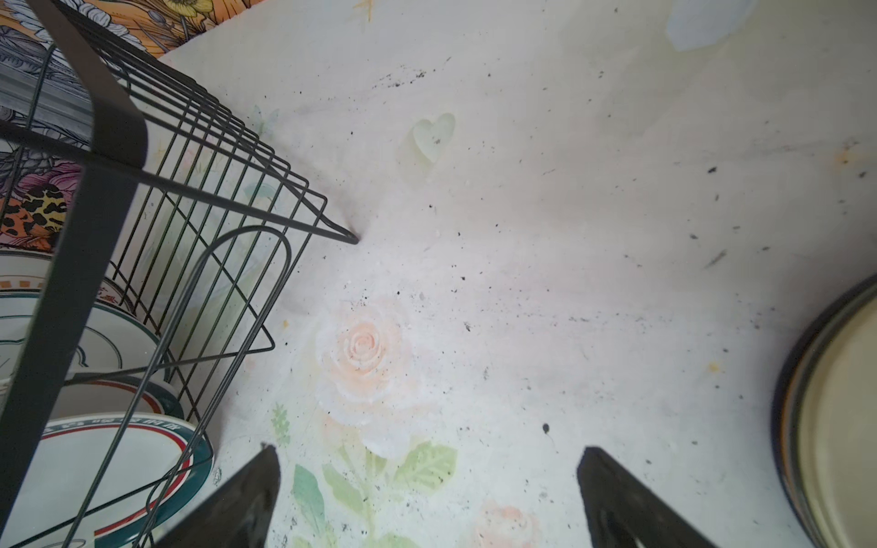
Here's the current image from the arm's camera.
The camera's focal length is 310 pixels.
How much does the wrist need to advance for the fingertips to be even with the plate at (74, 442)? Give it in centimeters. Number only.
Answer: 9.3
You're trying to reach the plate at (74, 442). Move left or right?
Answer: left
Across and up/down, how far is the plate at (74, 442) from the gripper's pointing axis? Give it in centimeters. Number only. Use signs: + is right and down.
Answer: -25.5, 10.3
